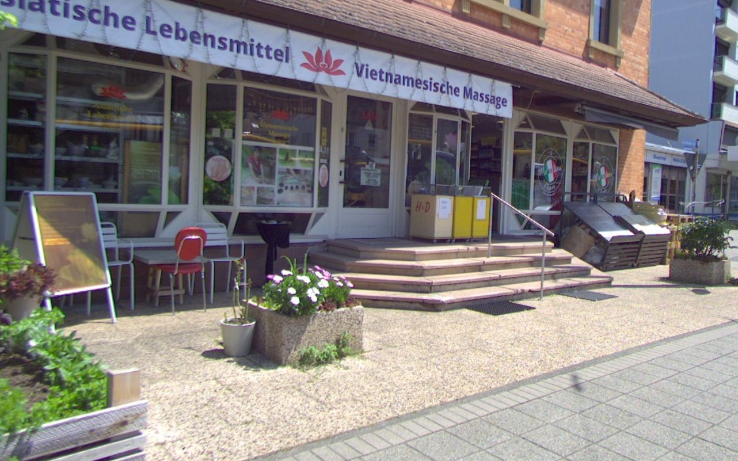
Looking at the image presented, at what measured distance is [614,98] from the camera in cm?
993

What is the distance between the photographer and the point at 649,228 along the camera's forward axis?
11.3m

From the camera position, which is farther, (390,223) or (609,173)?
(609,173)

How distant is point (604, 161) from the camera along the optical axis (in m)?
13.2

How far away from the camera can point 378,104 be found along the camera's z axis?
9.35 metres

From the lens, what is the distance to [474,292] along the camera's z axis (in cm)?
689

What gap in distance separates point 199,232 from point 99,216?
1.65 m

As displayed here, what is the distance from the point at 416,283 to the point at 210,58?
332cm

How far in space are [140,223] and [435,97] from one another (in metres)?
3.88

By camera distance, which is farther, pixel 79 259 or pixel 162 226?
pixel 162 226

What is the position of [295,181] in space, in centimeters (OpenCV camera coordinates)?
(-97, -64, 762)

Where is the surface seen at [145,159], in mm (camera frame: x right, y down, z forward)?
(-2559, -794, 6722)

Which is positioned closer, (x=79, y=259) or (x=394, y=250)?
(x=79, y=259)

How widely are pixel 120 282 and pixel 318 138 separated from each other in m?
2.96

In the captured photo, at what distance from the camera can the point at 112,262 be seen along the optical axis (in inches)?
245

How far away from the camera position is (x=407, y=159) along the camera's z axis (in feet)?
29.2

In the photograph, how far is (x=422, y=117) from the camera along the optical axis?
901 cm

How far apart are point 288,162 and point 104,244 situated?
267cm

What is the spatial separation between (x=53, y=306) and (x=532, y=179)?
7902mm

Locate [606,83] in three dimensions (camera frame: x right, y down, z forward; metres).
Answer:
(4.40, -2.62, 10.24)

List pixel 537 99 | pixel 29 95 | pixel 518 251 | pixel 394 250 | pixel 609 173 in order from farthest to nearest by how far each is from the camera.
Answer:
pixel 609 173
pixel 537 99
pixel 518 251
pixel 394 250
pixel 29 95

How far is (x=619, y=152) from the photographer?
510 inches

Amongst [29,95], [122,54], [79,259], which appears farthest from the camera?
[122,54]
